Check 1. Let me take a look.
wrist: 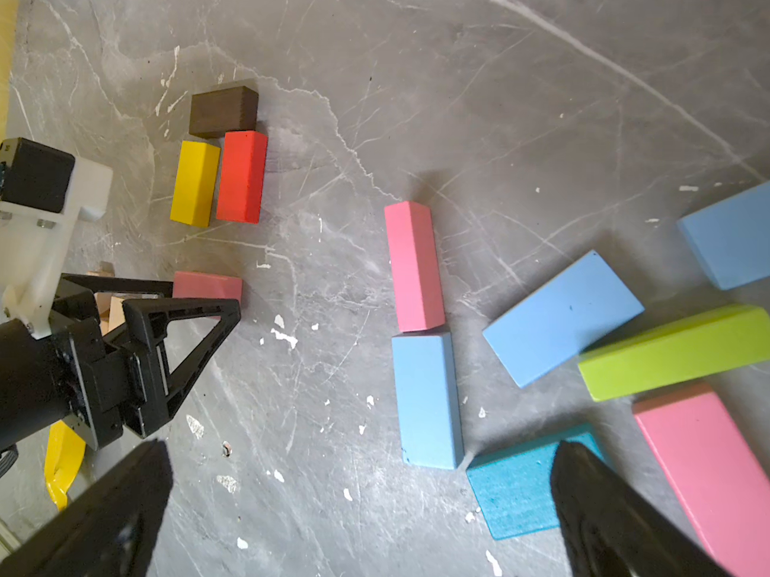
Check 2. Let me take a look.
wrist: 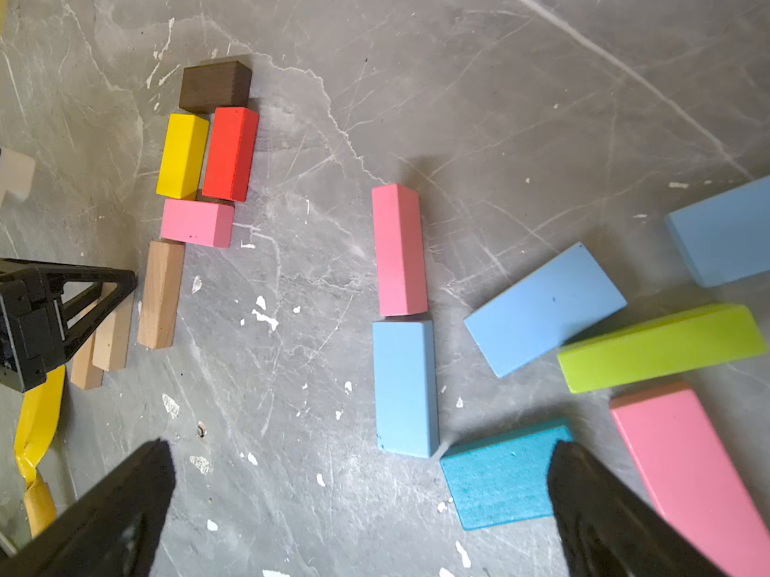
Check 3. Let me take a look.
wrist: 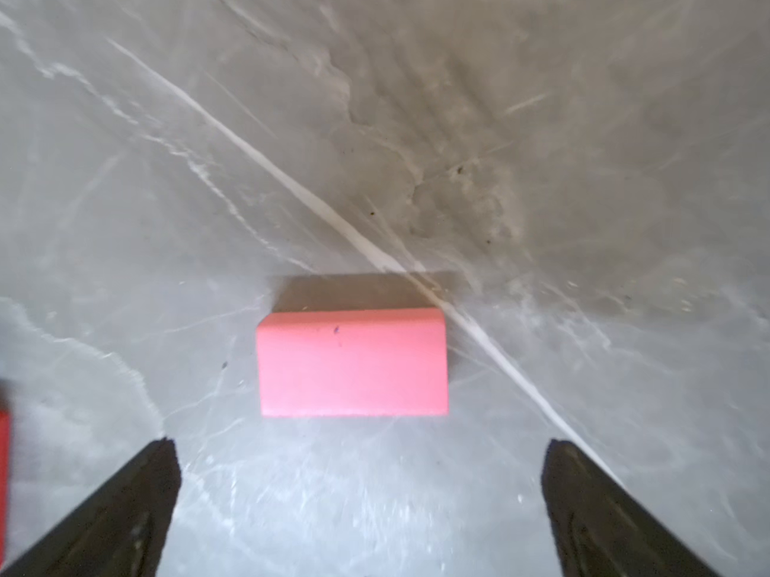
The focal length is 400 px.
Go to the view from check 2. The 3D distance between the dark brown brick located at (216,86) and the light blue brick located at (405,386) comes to 0.230 meters.
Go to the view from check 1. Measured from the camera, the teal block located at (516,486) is 0.178 meters away.
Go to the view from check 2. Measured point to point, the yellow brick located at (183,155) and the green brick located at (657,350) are 0.299 meters apart.
